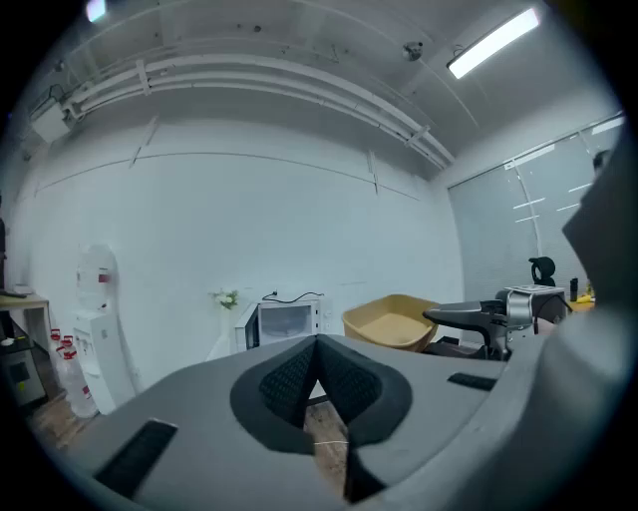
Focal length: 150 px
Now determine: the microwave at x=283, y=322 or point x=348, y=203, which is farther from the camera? point x=348, y=203
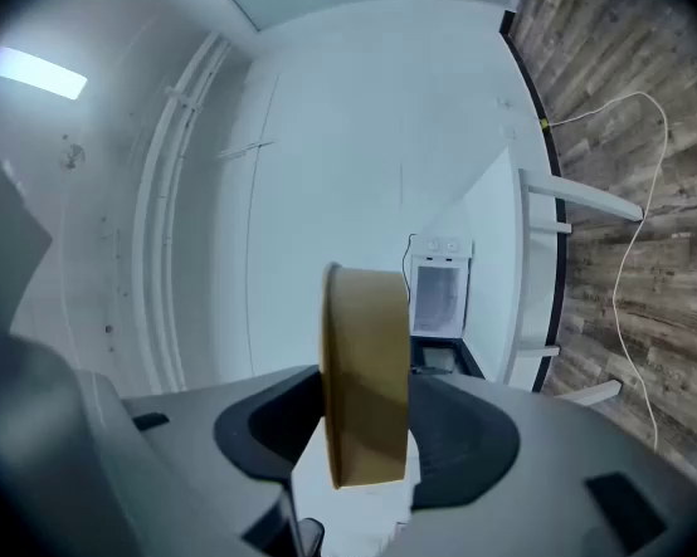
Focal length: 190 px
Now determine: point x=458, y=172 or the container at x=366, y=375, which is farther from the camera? point x=458, y=172
